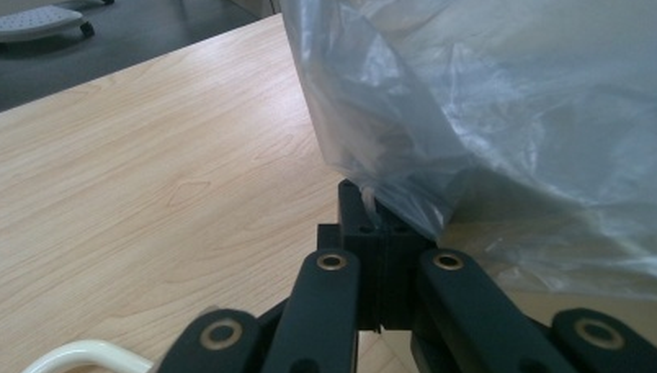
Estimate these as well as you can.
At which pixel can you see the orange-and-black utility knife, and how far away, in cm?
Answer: Not in frame.
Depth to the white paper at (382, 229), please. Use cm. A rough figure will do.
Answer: No white paper visible.
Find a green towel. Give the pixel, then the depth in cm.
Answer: Not in the image.
